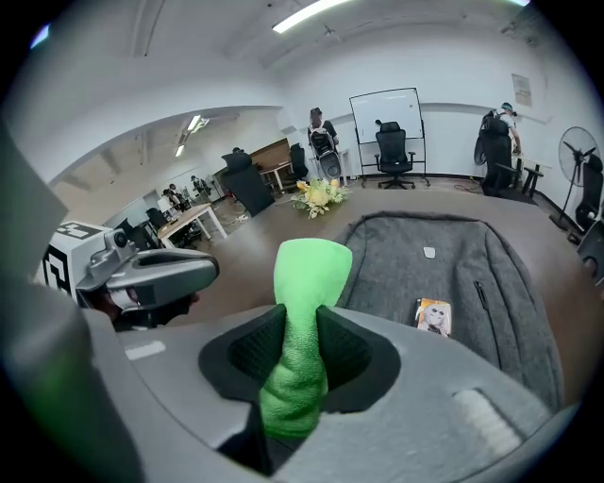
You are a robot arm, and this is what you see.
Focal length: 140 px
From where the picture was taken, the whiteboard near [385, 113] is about 176.9 cm away.
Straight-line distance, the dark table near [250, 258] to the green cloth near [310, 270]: 30.1 cm.
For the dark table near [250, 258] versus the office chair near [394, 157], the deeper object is the office chair.
